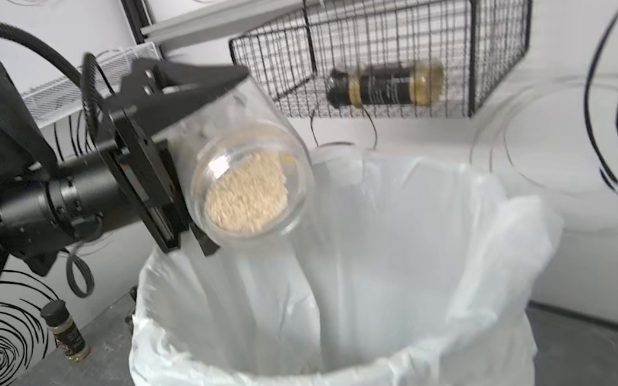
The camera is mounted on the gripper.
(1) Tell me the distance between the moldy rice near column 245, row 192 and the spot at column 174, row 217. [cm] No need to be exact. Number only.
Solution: 8
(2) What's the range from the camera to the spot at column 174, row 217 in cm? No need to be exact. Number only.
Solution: 29
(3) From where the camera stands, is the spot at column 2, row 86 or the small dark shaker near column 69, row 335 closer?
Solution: spot at column 2, row 86
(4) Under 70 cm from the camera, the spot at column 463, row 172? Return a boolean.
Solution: True
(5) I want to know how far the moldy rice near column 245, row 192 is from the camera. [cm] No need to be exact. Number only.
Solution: 25
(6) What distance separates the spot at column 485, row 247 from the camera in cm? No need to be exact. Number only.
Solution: 26
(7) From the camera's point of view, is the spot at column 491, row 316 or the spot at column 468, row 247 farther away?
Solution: spot at column 468, row 247
